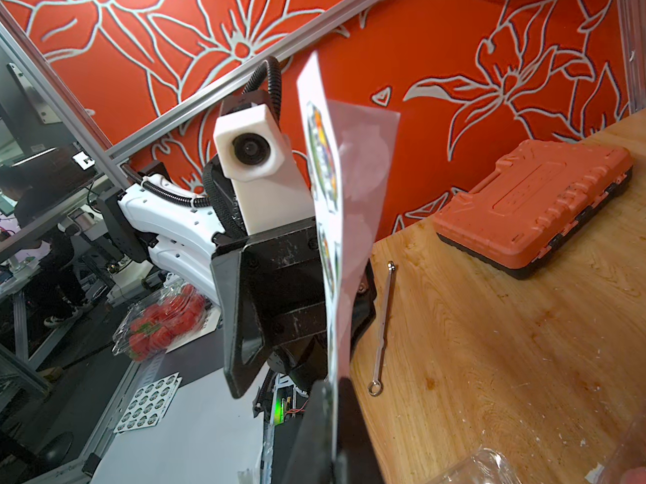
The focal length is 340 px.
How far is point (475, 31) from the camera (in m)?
0.649
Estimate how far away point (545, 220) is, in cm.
48.8
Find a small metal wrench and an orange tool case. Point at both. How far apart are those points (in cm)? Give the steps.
Small metal wrench: pixel (375, 388), depth: about 47.0 cm
Orange tool case: pixel (509, 222), depth: about 52.2 cm
Offset in the image plane: about 30.4 cm
Depth offset = 52.2 - 47.0 = 5.2 cm
Distance = sqrt(offset in the image plane^2 + depth offset^2) = sqrt(30.4^2 + 5.2^2) = 30.8 cm
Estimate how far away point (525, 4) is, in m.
0.636
